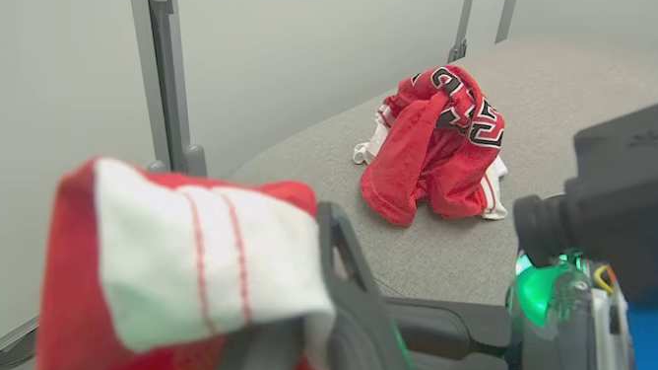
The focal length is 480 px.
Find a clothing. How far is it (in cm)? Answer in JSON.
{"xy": [429, 151], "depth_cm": 48.2}
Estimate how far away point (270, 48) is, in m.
0.897
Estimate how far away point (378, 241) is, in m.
0.464
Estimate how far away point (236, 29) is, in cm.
81.5
